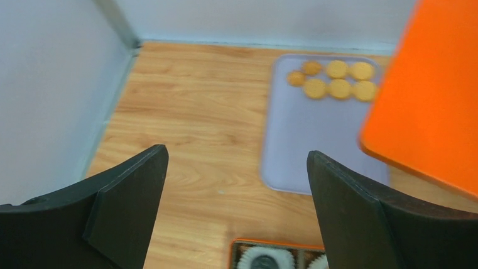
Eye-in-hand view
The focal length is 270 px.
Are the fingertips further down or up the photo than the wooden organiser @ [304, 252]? The fingertips are further up in the photo.
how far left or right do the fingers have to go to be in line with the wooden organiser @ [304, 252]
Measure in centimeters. 10.3 centimeters to the right, approximately.
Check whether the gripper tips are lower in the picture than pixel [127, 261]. No.
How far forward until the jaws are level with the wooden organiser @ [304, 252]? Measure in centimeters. 2.9 centimeters forward.
